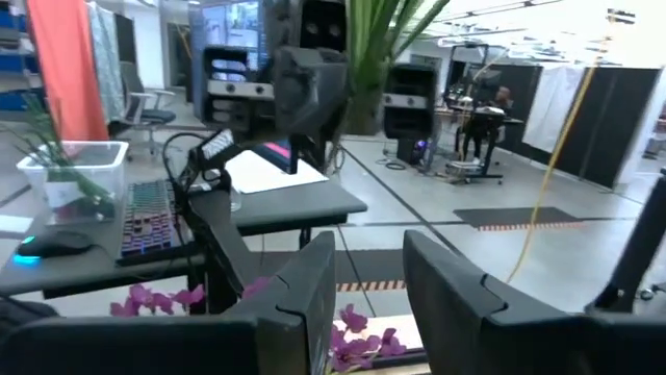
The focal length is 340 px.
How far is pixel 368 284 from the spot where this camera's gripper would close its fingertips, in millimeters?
2210

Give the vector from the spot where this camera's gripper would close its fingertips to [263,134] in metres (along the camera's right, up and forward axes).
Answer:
(-0.071, 0.063, 0.162)

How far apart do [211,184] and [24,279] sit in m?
0.40

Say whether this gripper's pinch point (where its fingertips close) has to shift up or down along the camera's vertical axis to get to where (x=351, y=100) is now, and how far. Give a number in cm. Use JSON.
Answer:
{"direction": "up", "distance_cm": 7.4}

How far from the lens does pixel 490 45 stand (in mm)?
4629

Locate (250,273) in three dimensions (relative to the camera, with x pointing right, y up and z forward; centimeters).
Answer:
(-14.1, -13.5, 53.8)

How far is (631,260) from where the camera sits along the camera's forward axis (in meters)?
2.04

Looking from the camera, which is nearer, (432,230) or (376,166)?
(432,230)

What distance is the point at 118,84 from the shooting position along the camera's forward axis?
3.57m

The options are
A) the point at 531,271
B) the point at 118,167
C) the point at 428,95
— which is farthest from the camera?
the point at 531,271

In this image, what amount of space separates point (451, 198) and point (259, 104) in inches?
155.34

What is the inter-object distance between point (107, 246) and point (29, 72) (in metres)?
4.43

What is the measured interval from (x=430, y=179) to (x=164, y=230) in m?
4.13

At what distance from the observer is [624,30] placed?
4365mm

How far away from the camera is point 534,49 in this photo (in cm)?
466.6

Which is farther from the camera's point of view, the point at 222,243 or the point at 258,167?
the point at 258,167

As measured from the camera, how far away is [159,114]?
3.50 meters

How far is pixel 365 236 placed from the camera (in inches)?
113.92

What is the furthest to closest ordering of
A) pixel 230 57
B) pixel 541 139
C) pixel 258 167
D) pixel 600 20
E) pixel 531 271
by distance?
pixel 541 139 > pixel 600 20 > pixel 531 271 > pixel 258 167 > pixel 230 57

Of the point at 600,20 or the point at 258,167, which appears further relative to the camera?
the point at 600,20

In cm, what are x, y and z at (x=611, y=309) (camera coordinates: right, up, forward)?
(180.6, -79.6, 218.3)

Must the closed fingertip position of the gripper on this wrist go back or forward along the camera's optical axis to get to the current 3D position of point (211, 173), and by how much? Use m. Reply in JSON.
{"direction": "forward", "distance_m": 0.437}

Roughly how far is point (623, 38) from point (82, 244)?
6.07 metres

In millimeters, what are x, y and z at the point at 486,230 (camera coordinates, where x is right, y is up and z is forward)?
(1451, -404, 3257)

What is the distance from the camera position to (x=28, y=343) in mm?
33

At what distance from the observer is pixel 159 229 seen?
75.9 cm

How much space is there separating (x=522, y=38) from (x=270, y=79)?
550.3 cm
